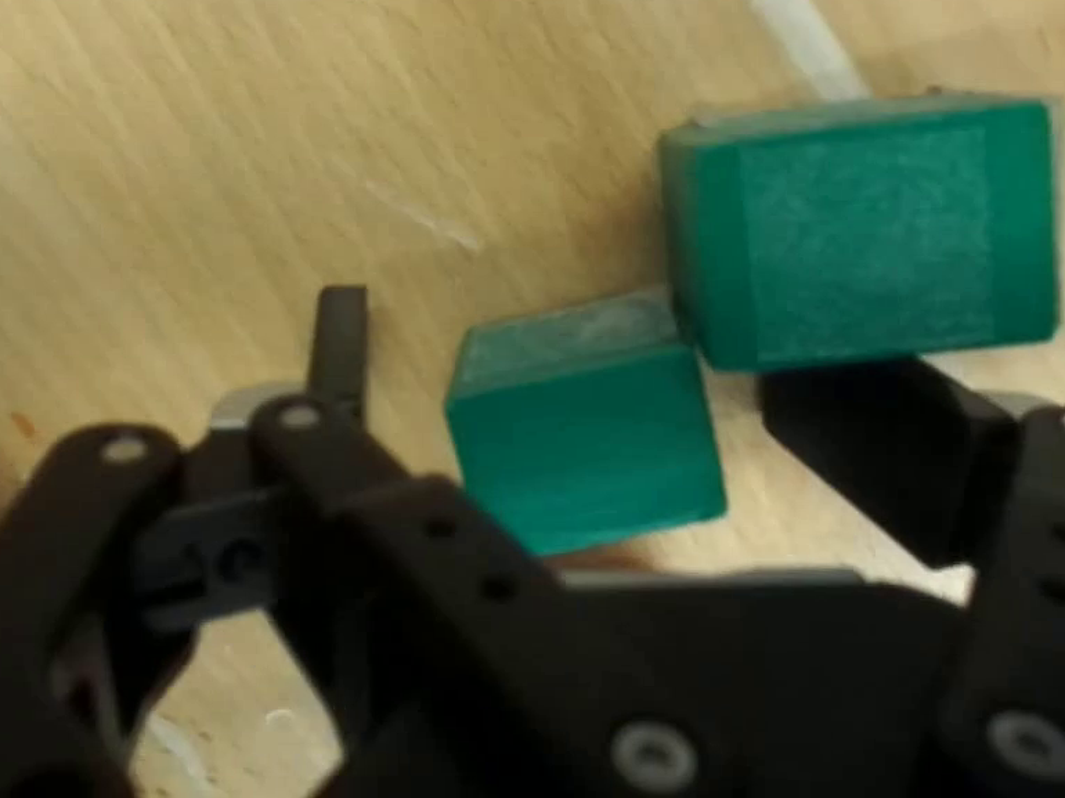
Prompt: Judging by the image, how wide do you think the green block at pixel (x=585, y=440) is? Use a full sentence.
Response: Measured across, the green block at pixel (x=585, y=440) comes to 3.2 cm.

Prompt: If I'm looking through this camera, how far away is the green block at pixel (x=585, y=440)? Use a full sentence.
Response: The green block at pixel (x=585, y=440) lies at roughly 12.9 cm from the camera.

